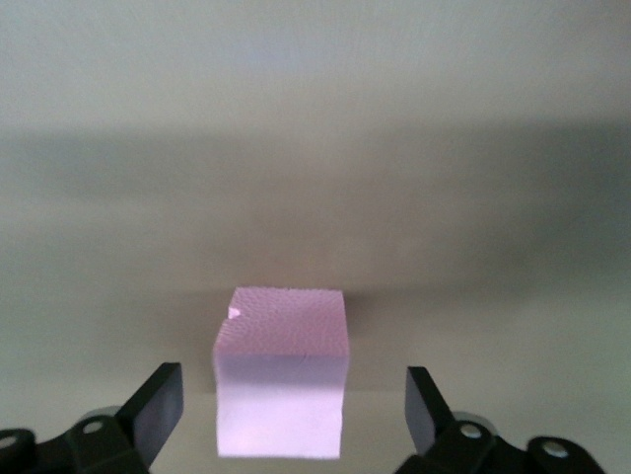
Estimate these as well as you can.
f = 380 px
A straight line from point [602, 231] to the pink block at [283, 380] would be 18.4 cm long.
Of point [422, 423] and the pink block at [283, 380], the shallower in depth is point [422, 423].
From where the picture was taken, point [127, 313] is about 22.2 cm away.
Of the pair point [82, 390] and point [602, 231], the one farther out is point [82, 390].
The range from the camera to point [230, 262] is 20.8 cm.
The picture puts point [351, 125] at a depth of 17.9 cm.
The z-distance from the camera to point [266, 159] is 18.5 cm.
